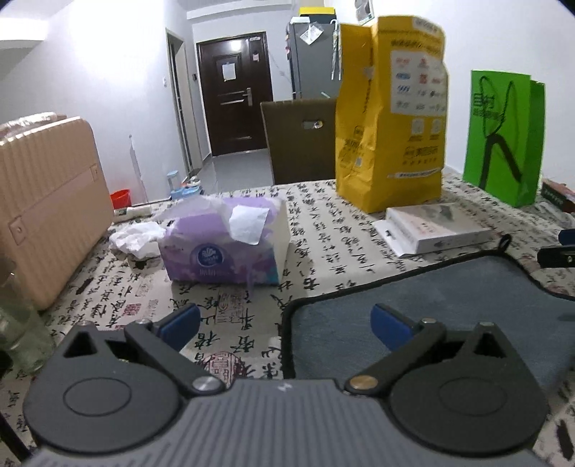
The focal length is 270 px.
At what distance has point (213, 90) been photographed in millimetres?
3879

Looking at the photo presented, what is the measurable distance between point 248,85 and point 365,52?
427.2 centimetres

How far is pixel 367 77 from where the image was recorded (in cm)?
34.8

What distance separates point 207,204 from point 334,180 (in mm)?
365

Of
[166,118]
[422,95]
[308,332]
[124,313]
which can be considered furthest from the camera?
[166,118]

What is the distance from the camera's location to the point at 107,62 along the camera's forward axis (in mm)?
1759

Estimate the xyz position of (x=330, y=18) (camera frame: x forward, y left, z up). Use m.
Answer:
(2.183, -0.484, 2.431)

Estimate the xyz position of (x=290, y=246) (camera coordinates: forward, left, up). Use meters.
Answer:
(0.349, -0.005, -0.009)

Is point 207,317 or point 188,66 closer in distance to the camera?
point 207,317

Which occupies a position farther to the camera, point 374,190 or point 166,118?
point 166,118

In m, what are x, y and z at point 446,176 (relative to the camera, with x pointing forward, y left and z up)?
(0.551, -0.385, 0.151)

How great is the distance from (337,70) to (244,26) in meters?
2.295

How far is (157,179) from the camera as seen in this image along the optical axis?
245.9cm

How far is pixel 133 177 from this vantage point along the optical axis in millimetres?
2383

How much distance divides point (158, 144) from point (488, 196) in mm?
2741

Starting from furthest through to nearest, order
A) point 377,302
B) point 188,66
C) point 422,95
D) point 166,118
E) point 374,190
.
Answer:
point 188,66, point 166,118, point 374,190, point 422,95, point 377,302

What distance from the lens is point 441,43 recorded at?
0.271 m

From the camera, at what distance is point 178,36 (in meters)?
2.750

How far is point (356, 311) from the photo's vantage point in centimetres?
22.5

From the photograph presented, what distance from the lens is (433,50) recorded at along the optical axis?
0.878 ft

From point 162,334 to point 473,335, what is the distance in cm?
11.9

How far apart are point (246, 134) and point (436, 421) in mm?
4656
